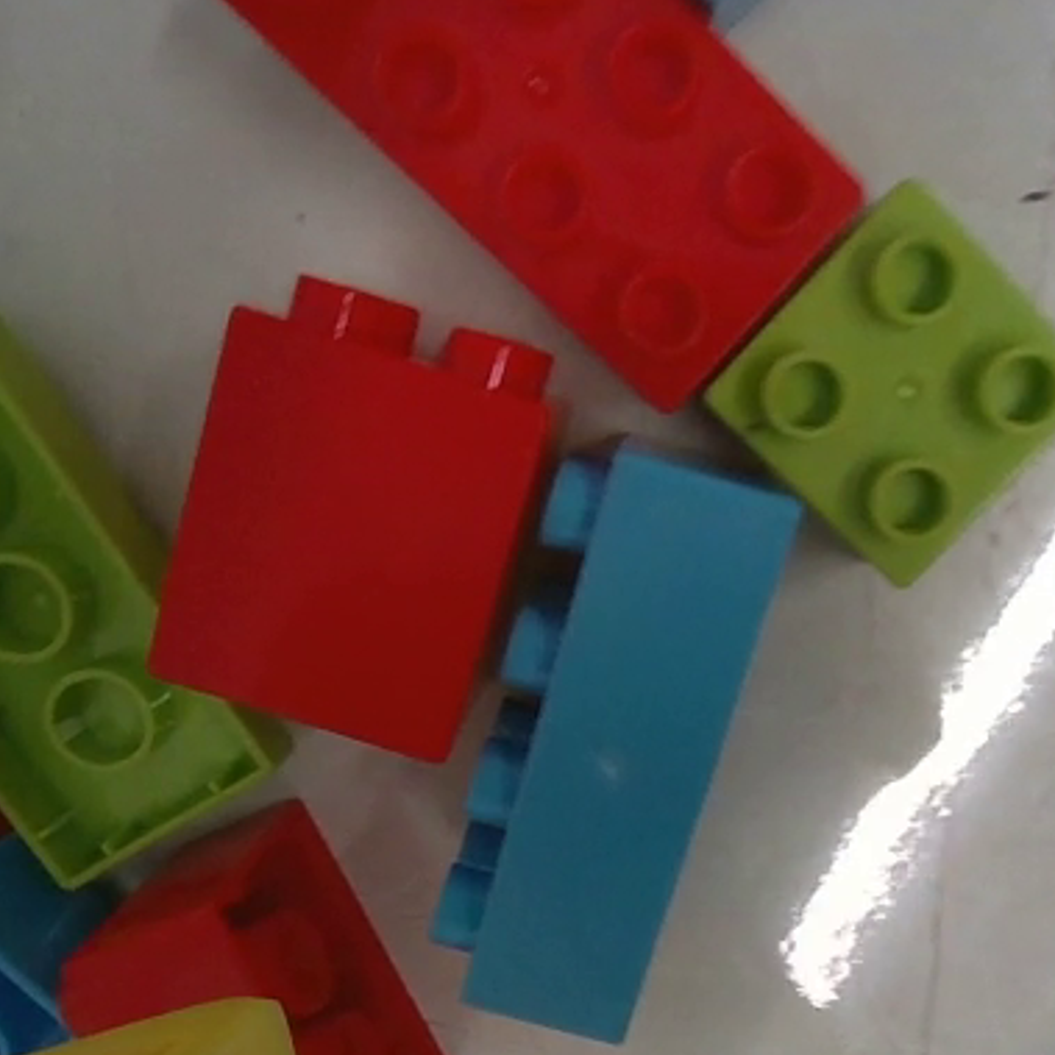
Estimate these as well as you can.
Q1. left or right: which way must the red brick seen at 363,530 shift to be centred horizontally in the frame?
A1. right

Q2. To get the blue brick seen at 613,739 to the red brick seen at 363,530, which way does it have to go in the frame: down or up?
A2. up

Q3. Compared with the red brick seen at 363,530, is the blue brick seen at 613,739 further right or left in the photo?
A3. right

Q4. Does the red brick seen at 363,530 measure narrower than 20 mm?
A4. no

